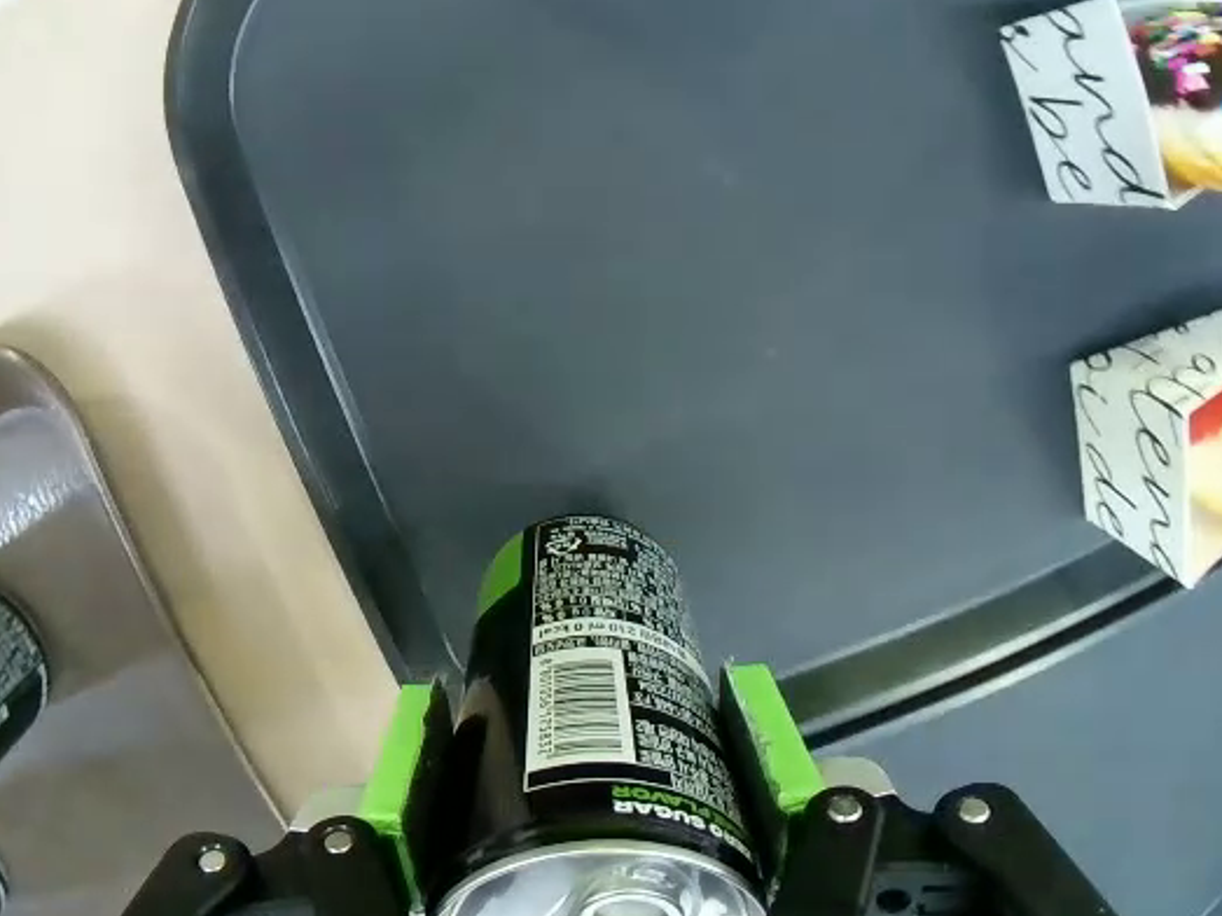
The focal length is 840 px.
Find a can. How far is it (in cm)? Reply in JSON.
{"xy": [594, 868], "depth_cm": 9.6}
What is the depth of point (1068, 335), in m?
0.216
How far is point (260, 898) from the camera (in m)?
0.088
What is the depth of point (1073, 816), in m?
0.282
